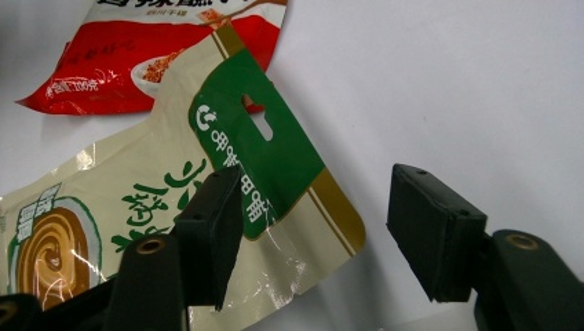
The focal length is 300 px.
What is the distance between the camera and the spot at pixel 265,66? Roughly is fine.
Roughly 17 centimetres from the viewpoint.
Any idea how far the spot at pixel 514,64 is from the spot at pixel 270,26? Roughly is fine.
About 13 centimetres, straight-line.
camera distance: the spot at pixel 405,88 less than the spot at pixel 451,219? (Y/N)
N
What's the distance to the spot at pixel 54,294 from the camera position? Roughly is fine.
I'd say 13 centimetres.
